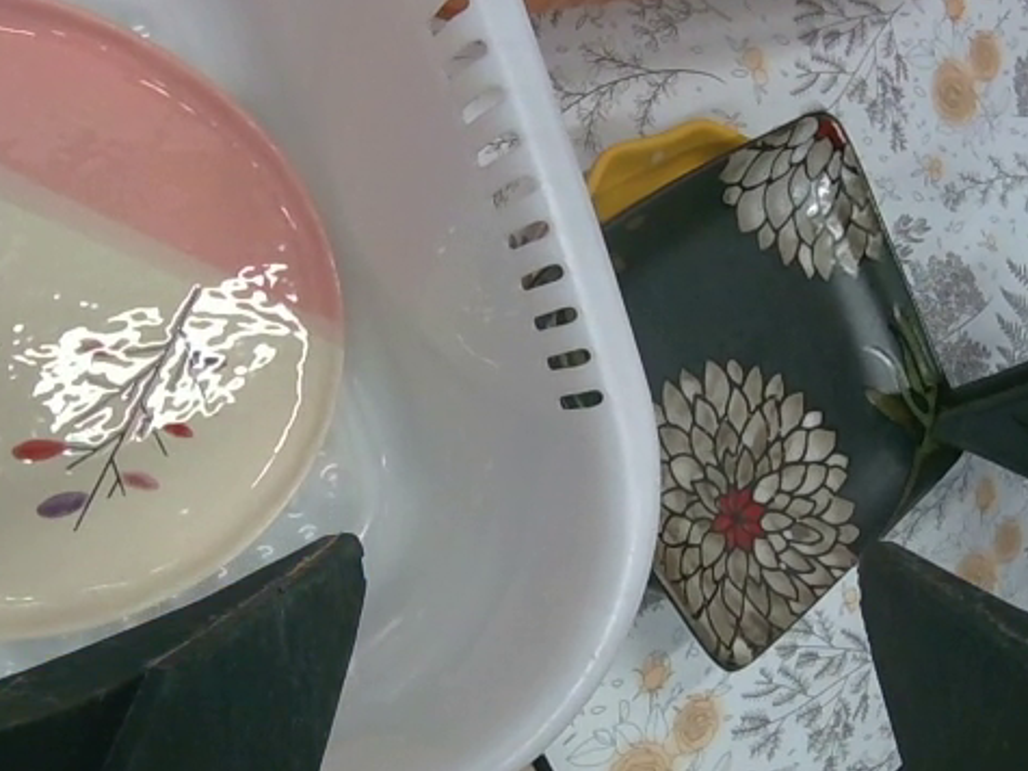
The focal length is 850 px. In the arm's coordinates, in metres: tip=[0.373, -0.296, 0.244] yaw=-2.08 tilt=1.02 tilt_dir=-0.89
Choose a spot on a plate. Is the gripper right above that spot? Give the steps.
Plate: pixel (141, 321)
Spot straight below the gripper: (331, 513)
Error right in the image ≈ -0.067 m
Error up in the image ≈ 0.068 m
Image right, in the arm's axes = (cos(yaw), sin(yaw)) = (cos(-2.08), sin(-2.08)) = (-0.487, -0.873)
Image up, in the arm's axes = (-sin(yaw), cos(yaw)) = (0.873, -0.487)
Move = error right · image right + error up · image up = -0.067 · (-0.487, -0.873) + 0.068 · (0.873, -0.487) = (0.092, 0.025) m
Goal = tip + move = (0.373, -0.296) + (0.092, 0.025) = (0.465, -0.271) m
Distance to move = √(0.092² + 0.025²) = 0.095 m
Lined up (within 0.02 m)? 0.095 ≥ 0.02, so no
